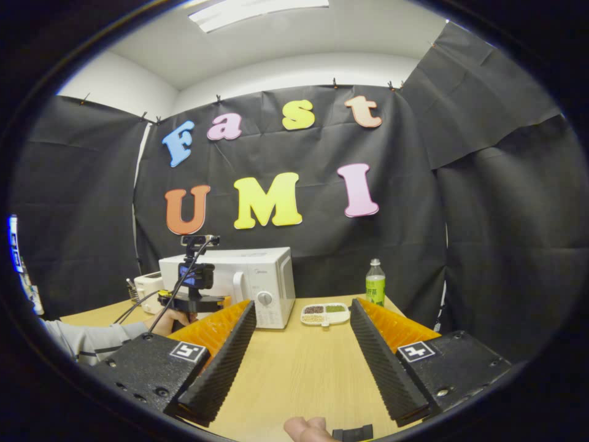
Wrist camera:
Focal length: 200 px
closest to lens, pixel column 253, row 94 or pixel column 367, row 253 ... Pixel column 367, row 253.
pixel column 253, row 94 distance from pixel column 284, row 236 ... 41 in.
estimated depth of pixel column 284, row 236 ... 36 in.
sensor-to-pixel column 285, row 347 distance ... 16 in.
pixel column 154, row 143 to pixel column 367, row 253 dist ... 57 in.
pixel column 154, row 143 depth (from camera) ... 36 in.
